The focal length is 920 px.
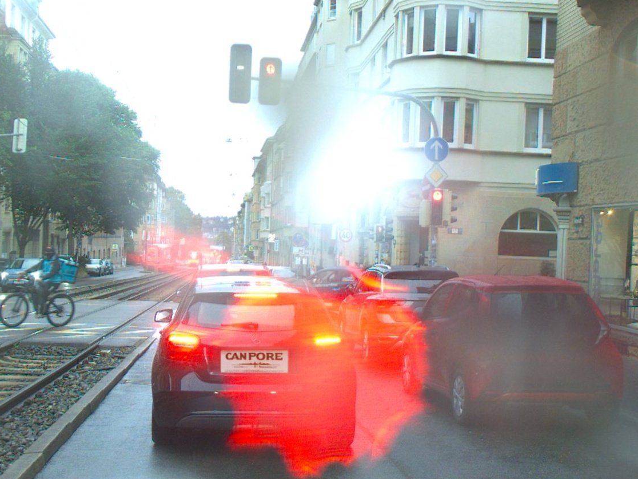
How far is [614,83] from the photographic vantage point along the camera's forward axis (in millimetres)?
17242

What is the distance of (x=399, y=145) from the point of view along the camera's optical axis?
35631 millimetres

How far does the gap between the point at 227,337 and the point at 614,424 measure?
13.0 ft

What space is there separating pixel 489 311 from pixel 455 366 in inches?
29.8

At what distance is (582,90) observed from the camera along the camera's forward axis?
61.0 feet

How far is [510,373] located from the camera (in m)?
9.17

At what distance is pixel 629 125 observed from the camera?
16.4 meters

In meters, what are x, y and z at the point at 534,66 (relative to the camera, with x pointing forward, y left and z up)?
(35.30, -7.99, 6.14)

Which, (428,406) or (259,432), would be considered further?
(428,406)

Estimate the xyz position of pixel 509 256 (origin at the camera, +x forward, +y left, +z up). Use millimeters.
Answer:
(35170, -7088, -599)

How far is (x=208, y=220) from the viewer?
7.61 m

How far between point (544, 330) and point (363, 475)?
10.0ft

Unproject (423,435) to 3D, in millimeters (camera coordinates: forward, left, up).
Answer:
(8664, -970, -1744)

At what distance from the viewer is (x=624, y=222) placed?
17.8m

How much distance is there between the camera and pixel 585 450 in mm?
8342

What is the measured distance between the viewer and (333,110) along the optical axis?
2263 inches

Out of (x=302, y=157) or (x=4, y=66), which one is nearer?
(x=4, y=66)

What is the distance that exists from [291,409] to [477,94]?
28800 mm

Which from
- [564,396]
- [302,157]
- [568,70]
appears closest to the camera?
[564,396]

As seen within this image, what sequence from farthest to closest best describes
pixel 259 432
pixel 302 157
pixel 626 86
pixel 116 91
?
pixel 116 91 → pixel 302 157 → pixel 626 86 → pixel 259 432

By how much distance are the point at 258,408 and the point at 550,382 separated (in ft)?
10.6

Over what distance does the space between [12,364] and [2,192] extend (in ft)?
178

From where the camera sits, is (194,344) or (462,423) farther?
(462,423)
